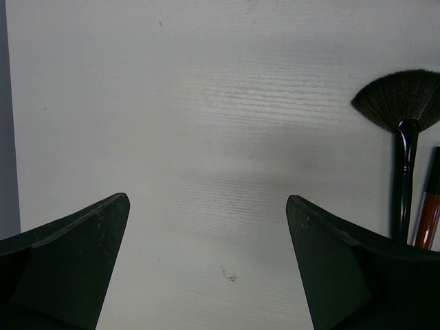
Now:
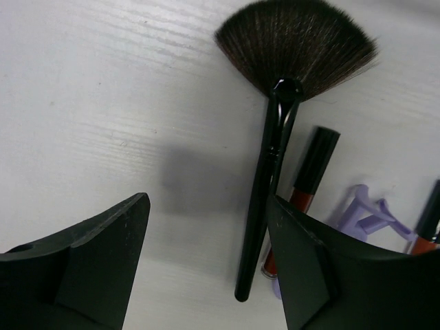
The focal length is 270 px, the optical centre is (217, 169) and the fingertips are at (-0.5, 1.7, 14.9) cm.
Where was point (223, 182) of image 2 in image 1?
[367, 195]
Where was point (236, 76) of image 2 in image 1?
[368, 124]
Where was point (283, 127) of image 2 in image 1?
[409, 151]
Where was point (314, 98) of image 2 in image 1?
[429, 128]
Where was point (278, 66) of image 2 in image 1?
[399, 113]
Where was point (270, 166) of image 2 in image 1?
[400, 178]
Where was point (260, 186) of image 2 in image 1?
[396, 194]
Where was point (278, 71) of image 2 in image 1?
[399, 116]
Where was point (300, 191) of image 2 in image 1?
[430, 194]
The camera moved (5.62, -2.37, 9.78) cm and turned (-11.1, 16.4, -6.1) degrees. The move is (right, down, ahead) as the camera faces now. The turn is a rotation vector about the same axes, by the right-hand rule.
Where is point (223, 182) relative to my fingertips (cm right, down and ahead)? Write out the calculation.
Match in image 1: (367, 195)
Lens distortion: small
Corrected for the turn = (367, 195) rotated by (11.1, -16.4, 6.1) degrees = (277, 153)
Disparity in x = 277 - 223 = 54 px
Pixels from centre = 277 - 217 = 60 px
Depth = (focal length × move right - pixels from centre × move ahead) / disparity = (270 × 5.62 - 60 × 9.78) / 54 = (1517.4 - 586.8) / 54 = 930.6 / 54 = 17.2 cm
Right of the camera = (x - centre x) × depth / focal length = (223 - 217) × 17.2 / 270 = 0.4 cm
Down from the camera = (y - centre y) × depth / focal length = (182 - 169) × 17.2 / 270 = 0.8 cm
Offset = (right, down, depth) - fingertips = (0.4, 0.8, 17.2) - (-0.5, 1.7, 14.9) = (0.9, -0.9, 2.3) cm
Is that point where the fingertips would close? no
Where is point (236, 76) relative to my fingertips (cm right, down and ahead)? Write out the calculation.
Match in image 1: (368, 124)
Lens distortion: small
Corrected for the turn = (368, 124) rotated by (11.1, -16.4, 6.1) degrees = (289, 87)
Disparity in x = 289 - 236 = 53 px
Pixels from centre = 289 - 217 = 72 px
Depth = (focal length × move right - pixels from centre × move ahead) / disparity = (270 × 5.62 - 72 × 9.78) / 53 = (1517.4 - 704.16) / 53 = 813.24 / 53 = 15.3 cm
Right of the camera = (x - centre x) × depth / focal length = (236 - 217) × 15.3 / 270 = 1.1 cm
Down from the camera = (y - centre y) × depth / focal length = (76 - 169) × 15.3 / 270 = -5.3 cm
Offset = (right, down, depth) - fingertips = (1.1, -5.3, 15.3) - (-0.5, 1.7, 14.9) = (1.6, -7.0, 0.4) cm
Is that point where the fingertips would close? no
